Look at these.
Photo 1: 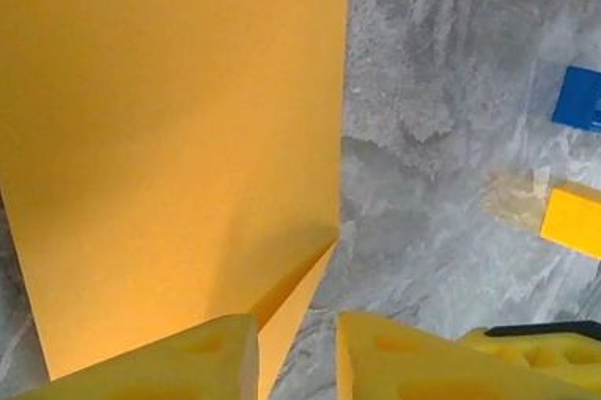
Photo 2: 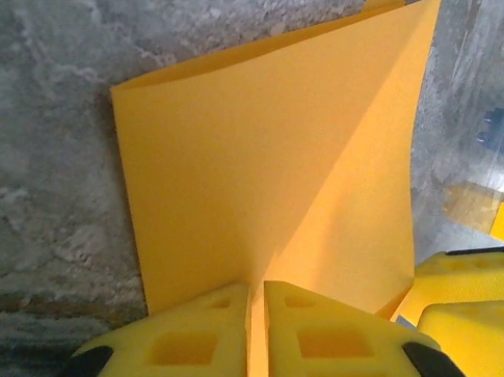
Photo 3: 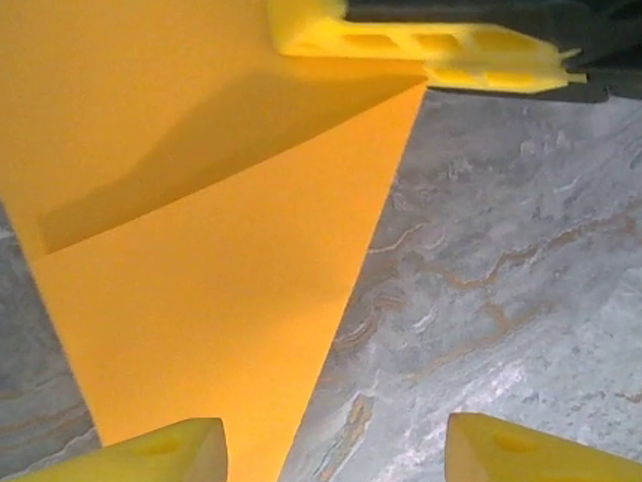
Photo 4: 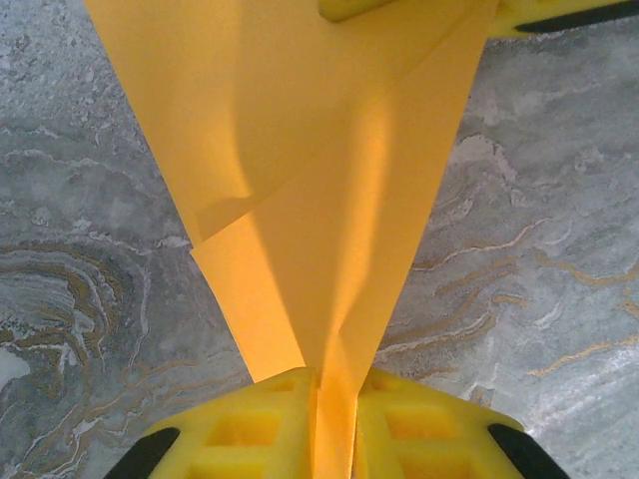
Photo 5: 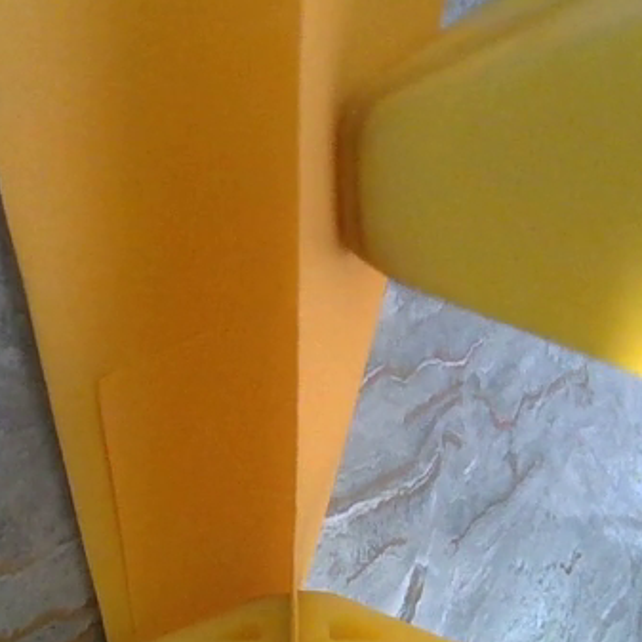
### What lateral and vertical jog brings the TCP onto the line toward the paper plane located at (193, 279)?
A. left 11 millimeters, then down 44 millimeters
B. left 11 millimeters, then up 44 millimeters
B.

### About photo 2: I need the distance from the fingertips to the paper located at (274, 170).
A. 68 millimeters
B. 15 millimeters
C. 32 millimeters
C.

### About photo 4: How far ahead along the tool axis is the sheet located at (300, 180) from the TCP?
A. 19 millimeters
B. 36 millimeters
B.

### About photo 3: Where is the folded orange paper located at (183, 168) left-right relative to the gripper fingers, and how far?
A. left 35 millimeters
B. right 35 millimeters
A.

